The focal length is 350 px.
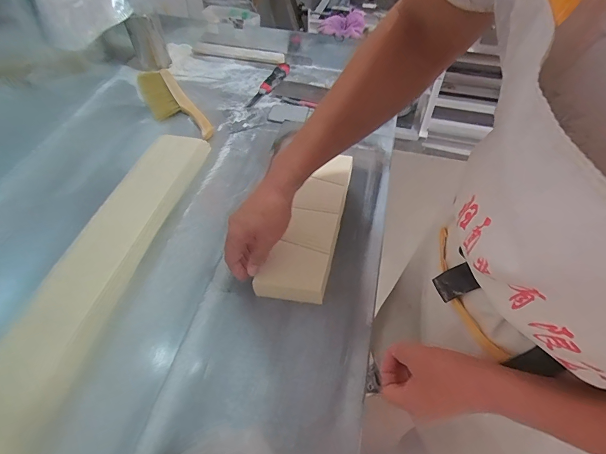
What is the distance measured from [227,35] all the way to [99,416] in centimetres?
106.5

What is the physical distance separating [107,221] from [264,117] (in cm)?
47.9

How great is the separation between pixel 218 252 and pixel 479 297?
446 millimetres

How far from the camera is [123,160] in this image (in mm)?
865

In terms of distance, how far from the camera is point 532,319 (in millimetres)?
280

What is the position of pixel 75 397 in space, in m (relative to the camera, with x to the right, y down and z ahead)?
(-0.314, 0.235, 0.485)

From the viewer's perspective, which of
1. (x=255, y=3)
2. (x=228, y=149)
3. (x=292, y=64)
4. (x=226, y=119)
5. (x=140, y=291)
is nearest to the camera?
(x=140, y=291)

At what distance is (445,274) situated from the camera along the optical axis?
1.358 feet

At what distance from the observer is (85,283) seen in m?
0.564

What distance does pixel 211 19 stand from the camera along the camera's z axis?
3.570ft

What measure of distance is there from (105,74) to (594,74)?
1168 millimetres

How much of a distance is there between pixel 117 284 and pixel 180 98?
0.527 m

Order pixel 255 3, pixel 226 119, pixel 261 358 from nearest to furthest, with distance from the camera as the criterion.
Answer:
pixel 261 358 < pixel 226 119 < pixel 255 3

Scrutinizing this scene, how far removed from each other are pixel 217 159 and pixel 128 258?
0.994 ft

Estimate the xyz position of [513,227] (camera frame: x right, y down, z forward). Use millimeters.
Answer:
(144, 0, 240)

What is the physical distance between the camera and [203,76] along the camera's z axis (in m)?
1.051

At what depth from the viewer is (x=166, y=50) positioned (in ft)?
3.566

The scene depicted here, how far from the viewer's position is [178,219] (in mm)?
684

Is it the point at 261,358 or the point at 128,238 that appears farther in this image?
the point at 128,238

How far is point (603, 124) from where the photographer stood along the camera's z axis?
7.41 inches

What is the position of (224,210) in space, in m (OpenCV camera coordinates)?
(-0.160, -0.033, 0.724)

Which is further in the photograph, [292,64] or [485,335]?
[292,64]

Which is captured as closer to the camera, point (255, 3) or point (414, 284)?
point (414, 284)
